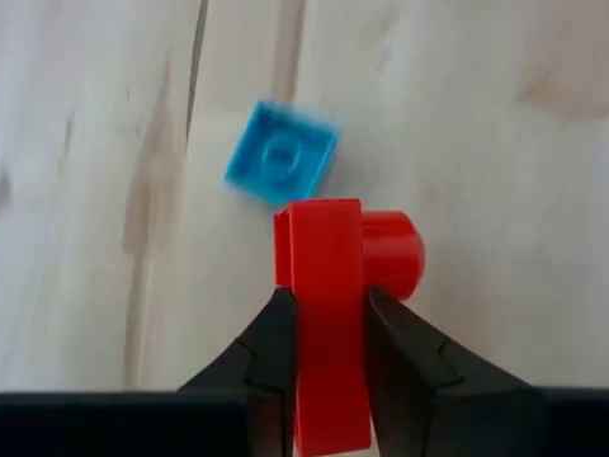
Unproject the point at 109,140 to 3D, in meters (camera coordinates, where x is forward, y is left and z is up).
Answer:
(0.170, 0.082, 0.037)

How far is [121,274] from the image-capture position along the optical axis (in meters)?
0.165

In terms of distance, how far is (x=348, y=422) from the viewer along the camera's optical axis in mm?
93

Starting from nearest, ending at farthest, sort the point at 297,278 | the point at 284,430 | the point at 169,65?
the point at 284,430
the point at 297,278
the point at 169,65

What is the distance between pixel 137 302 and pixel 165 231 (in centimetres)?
3.1

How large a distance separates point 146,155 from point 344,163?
82 mm

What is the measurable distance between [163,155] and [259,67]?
53mm

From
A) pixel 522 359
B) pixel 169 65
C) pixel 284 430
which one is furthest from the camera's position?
pixel 169 65

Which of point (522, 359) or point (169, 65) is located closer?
point (522, 359)

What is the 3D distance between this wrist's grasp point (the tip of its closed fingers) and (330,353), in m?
0.019

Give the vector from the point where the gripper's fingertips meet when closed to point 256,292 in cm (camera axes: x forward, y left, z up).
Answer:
(5.1, 2.5, -0.5)

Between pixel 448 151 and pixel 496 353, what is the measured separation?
0.077 meters

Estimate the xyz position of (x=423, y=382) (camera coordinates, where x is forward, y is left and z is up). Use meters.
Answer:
(0.061, -0.017, -0.023)

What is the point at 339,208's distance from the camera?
0.095m

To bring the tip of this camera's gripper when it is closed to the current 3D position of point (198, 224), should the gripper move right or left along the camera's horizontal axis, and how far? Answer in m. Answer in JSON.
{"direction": "left", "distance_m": 0.049}

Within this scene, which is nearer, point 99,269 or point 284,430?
point 284,430

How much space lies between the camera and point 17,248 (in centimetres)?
17.0

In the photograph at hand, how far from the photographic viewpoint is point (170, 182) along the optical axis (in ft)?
0.547

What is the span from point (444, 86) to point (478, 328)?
0.092 m

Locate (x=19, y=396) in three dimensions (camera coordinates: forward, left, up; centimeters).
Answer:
(3.4, 2.5, -1.5)

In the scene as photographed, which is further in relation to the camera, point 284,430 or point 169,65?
point 169,65

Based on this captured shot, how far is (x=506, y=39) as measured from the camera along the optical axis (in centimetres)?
16.0

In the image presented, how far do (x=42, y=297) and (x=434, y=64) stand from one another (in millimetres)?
186

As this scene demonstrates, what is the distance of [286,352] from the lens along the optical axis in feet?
0.229

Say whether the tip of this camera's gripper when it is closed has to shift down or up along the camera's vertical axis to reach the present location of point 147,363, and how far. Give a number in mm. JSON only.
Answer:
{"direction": "down", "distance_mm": 34}

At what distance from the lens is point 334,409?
0.302ft

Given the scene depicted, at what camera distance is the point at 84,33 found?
17.5 cm
